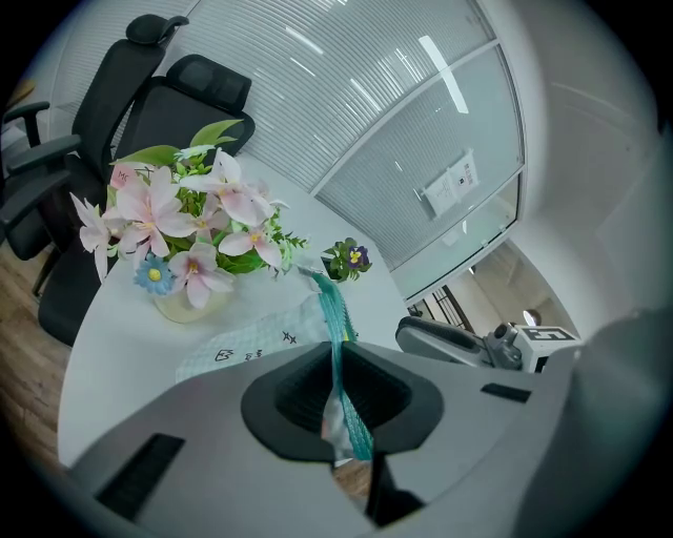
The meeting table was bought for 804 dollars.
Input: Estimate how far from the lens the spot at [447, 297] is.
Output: around 230.2 centimeters
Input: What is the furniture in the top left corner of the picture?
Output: Black office chairs
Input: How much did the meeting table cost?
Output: 804 dollars
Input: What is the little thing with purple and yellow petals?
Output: A small pansy-like flower
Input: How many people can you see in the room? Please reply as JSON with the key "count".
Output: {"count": 0}
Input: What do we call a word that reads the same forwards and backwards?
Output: A word that reads the same in both directions is called a palindrome.
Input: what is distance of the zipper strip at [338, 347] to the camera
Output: around 10.2 centimeters
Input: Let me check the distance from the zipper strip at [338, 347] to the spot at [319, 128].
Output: around 87.0 centimeters
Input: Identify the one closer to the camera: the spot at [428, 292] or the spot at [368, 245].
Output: the spot at [368, 245]
